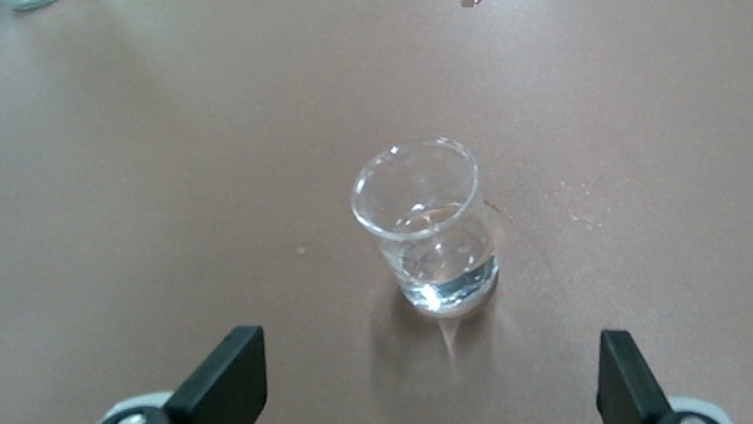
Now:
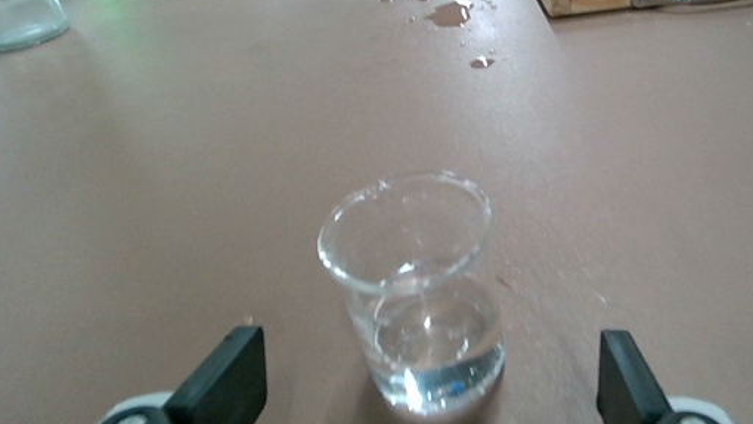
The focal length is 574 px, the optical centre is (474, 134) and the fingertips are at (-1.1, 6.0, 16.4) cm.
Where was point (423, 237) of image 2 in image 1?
[429, 184]
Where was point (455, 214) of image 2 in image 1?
[452, 169]
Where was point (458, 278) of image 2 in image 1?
[460, 218]
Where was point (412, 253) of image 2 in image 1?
[422, 195]
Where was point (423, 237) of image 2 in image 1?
[429, 184]
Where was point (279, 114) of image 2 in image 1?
[294, 65]
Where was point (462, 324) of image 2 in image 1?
[466, 244]
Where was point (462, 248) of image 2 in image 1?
[461, 193]
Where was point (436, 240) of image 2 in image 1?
[439, 185]
